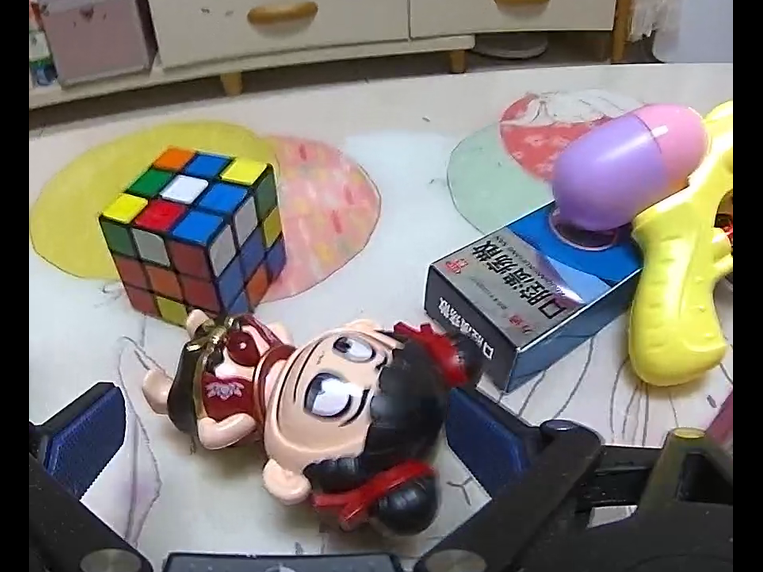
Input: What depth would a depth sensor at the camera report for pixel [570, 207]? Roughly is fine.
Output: 206 millimeters
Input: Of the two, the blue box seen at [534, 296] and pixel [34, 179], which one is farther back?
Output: pixel [34, 179]
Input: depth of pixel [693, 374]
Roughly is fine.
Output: 187 millimeters
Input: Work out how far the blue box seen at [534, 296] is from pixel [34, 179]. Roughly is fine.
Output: 265 millimeters
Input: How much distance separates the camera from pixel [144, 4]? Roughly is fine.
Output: 1016 millimeters
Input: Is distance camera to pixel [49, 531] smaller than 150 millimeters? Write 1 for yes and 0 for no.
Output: 1
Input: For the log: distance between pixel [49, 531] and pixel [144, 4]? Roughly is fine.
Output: 1195 millimeters
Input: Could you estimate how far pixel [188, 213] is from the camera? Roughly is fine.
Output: 185 millimeters
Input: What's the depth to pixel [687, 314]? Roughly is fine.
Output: 187 millimeters
